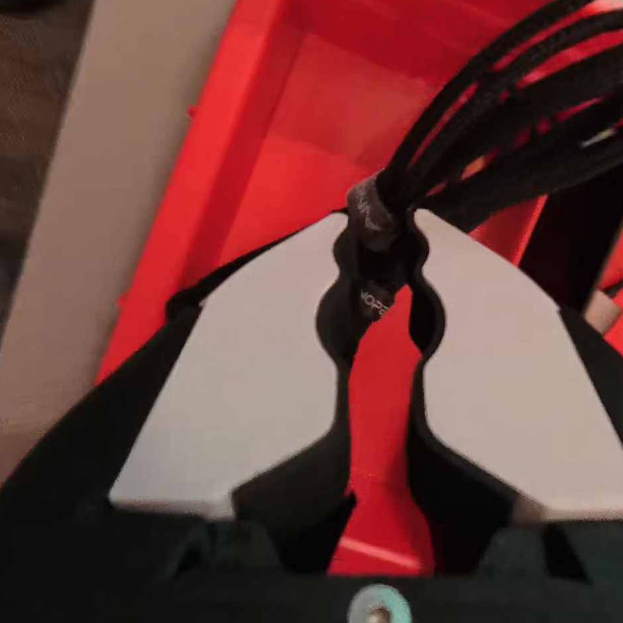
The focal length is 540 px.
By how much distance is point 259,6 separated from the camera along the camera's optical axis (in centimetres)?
18.1

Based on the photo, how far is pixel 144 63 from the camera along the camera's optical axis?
23.6 centimetres

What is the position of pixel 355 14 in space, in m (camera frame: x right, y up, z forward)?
(0.017, 0.112, 0.189)

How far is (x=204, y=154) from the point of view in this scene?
7.67 inches

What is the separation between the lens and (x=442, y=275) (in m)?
0.102

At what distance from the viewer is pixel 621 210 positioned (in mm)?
165

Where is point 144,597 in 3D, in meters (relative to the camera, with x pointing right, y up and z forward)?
(-0.015, -0.027, 0.058)

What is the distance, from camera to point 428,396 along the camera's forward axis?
79 mm

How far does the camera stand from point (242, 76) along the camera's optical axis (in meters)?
0.187

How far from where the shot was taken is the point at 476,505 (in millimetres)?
71

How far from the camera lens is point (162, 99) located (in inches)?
9.41

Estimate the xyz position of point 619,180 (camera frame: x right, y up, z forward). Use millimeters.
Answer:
(107, 46, 169)
